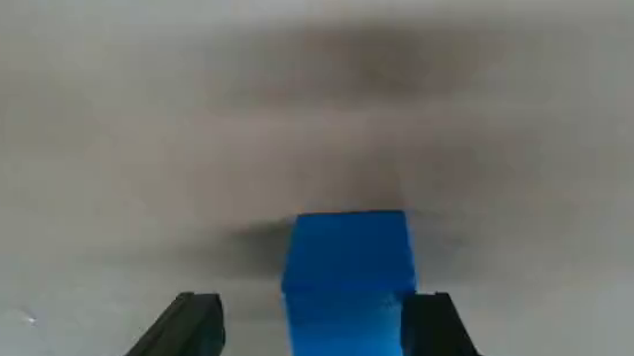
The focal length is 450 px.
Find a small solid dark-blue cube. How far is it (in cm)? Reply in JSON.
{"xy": [349, 270], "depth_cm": 16.3}
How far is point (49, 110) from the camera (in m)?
0.185
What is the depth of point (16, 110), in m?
0.185
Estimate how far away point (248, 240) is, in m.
0.210
